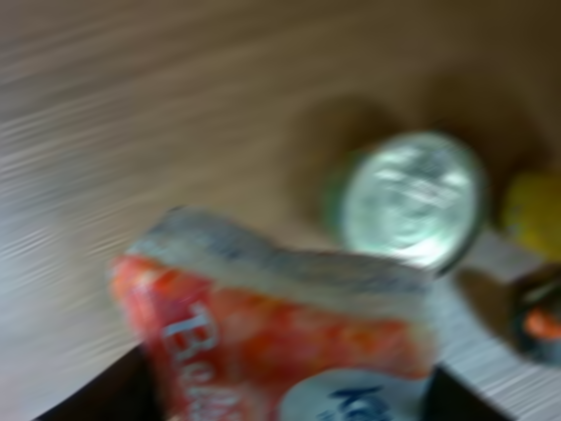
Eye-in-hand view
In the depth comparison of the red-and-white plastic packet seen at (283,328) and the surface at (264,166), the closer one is the red-and-white plastic packet seen at (283,328).
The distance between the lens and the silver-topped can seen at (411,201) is 19cm.
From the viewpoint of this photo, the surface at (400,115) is 21cm away.
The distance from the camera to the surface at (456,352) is 25cm.
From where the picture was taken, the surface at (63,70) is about 17cm away.
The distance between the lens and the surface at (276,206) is 20cm.
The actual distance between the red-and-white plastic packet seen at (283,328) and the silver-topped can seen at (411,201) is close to 14cm.
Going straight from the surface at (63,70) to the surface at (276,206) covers 12cm.
